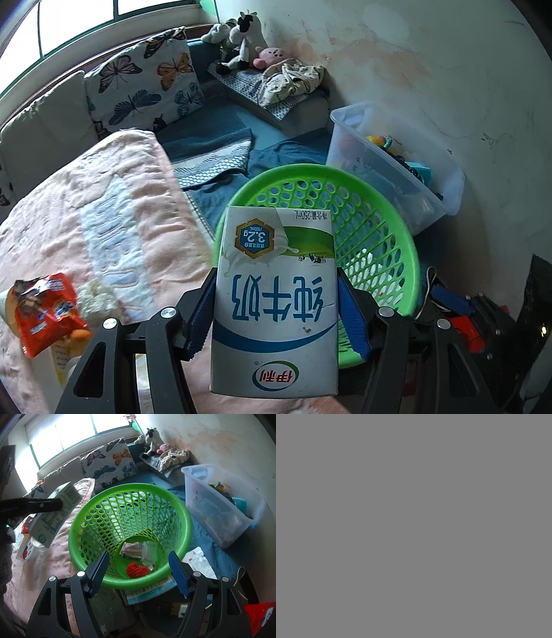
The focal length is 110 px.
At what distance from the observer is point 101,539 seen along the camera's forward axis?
0.338 meters

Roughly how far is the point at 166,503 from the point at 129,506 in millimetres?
131

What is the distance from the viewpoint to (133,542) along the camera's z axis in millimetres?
440

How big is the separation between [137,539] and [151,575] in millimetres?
301

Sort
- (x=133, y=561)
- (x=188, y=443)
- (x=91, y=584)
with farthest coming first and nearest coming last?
1. (x=188, y=443)
2. (x=133, y=561)
3. (x=91, y=584)

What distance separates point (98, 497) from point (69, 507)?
0.485 feet

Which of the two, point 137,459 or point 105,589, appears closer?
point 105,589

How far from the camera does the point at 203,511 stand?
45.3 centimetres

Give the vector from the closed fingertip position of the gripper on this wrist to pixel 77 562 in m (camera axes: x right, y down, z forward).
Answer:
(-0.115, 0.032, 0.036)

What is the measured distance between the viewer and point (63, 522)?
13.9 cm

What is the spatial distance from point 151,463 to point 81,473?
2.538ft

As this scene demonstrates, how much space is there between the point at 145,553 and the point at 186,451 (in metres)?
0.848

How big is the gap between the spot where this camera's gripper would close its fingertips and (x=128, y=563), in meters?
0.290

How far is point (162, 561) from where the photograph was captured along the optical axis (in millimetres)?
367

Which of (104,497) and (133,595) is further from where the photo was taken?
(133,595)

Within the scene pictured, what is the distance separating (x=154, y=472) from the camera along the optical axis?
1.041m

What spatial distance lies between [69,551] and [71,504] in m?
0.102

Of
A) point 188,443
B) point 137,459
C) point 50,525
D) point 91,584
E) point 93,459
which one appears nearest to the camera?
point 91,584

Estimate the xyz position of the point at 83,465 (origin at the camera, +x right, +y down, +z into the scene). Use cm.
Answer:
(-61.0, -65.9, 91.9)

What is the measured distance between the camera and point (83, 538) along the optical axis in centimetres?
24.0

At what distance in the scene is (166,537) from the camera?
1.056 ft

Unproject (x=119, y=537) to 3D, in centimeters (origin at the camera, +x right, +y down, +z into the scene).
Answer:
(-7.6, 4.9, 42.5)

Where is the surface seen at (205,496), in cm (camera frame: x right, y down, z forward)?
(29.6, -12.6, 39.3)

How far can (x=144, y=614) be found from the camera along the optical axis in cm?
31.2

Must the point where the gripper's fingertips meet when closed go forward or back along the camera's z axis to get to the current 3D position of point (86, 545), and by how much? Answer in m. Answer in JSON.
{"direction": "forward", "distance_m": 0.114}

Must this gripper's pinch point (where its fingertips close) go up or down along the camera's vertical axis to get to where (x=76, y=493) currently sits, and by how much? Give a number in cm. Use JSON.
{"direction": "up", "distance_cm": 9.0}
